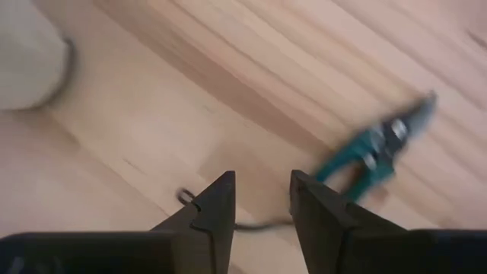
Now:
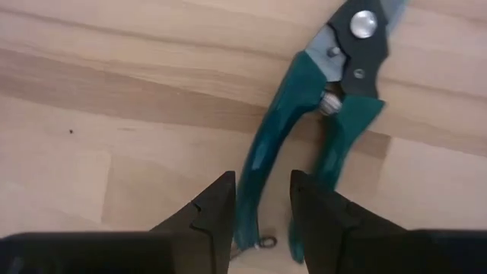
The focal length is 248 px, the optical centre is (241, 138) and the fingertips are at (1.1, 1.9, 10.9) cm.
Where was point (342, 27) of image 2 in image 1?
[388, 125]
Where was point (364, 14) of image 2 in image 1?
[400, 123]
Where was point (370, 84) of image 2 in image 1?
[393, 160]
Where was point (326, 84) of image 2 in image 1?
[371, 150]
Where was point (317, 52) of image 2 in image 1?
[372, 132]
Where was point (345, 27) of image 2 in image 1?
[388, 125]
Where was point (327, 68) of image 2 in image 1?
[374, 142]
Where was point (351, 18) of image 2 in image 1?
[392, 121]
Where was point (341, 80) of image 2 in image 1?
[379, 153]
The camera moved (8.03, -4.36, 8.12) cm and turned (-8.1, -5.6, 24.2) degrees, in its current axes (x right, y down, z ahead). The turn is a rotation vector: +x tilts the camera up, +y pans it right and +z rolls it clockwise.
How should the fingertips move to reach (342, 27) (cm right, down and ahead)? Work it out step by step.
In image 1: (388, 125)
Lens distortion: small
Without the rotation = (388, 125) rotated by (8.1, 5.6, -24.2) degrees = (400, 17)
Parallax in x = 400 − 342 = 58 px
Pixels from centre = 400 − 241 = 159 px
Depth = (focal length × move right − pixels from centre × move ahead) / parallax = (248 × 8.03 − 159 × 8.12) / 58 = (1991.44 − 1291.08) / 58 = 700.36 / 58 = 12.1 cm
Right of the camera = (x − centre x) × depth / focal length = (342 − 241) × 12.1 / 248 = 4.9 cm
Down from the camera = (y − centre y) × depth / focal length = (27 − 138) × 12.1 / 248 = -5.4 cm
From the fingertips = (right, down, depth) − fingertips = (4.9, -5.4, 12.1) − (1.1, 1.9, 10.9) = (3.8, -7.3, 1.2) cm
Between the fingers? no
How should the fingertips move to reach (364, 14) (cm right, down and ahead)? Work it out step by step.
In image 1: (400, 123)
Lens distortion: small
Without the rotation = (400, 123) rotated by (8.1, 5.6, -24.2) degrees = (413, 9)
Parallax in x = 413 − 364 = 49 px
Pixels from centre = 413 − 241 = 172 px
Depth = (focal length × move right − pixels from centre × move ahead) / parallax = (248 × 8.03 − 172 × 8.12) / 49 = (1991.44 − 1396.64) / 49 = 594.8 / 49 = 12.1 cm
Right of the camera = (x − centre x) × depth / focal length = (364 − 241) × 12.1 / 248 = 6.0 cm
Down from the camera = (y − centre y) × depth / focal length = (14 − 138) × 12.1 / 248 = -6.0 cm
From the fingertips = (right, down, depth) − fingertips = (6.0, -6.0, 12.1) − (1.1, 1.9, 10.9) = (4.9, -7.9, 1.2) cm
Between the fingers? no
